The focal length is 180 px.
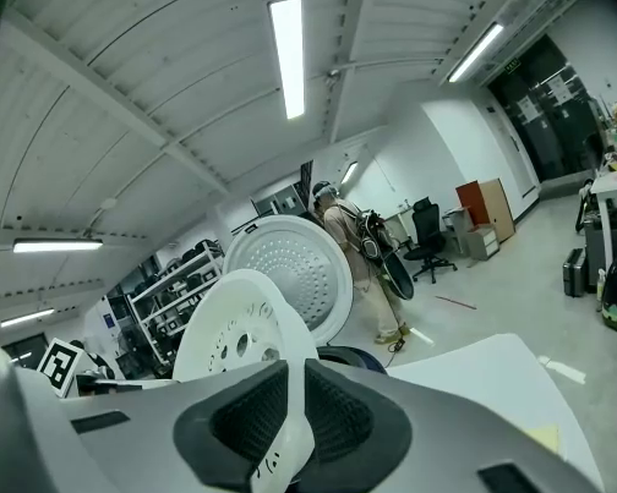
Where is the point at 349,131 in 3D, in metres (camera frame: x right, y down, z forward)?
(0.779, -2.177, 3.231)

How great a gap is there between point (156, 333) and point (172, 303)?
738 mm

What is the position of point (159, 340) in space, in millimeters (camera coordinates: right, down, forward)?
(-2552, 1562, 2361)

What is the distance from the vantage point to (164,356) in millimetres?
2290

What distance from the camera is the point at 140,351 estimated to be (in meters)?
2.721

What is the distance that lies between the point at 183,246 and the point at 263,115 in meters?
2.988

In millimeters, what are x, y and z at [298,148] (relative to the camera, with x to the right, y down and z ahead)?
(-171, -1755, 3154)

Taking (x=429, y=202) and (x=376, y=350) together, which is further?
(x=429, y=202)

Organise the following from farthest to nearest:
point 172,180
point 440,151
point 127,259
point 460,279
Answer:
point 127,259 → point 440,151 → point 172,180 → point 460,279

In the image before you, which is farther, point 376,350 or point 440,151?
point 440,151

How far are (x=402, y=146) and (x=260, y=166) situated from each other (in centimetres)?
262.3

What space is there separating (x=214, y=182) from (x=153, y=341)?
116.10 inches

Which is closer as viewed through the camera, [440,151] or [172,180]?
[172,180]

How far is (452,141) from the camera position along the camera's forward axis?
2.222 m

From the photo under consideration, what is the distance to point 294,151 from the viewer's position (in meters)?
3.151

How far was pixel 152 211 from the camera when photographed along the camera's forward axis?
242.5 cm

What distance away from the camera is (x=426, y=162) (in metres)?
2.769

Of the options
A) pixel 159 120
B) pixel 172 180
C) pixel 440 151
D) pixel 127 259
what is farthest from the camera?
pixel 127 259

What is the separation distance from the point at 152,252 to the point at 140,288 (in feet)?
2.603

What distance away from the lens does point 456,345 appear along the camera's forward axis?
3.608ft

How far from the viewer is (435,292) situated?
6.432 feet

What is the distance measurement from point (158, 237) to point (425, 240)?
4.650 metres

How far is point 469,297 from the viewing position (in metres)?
1.508
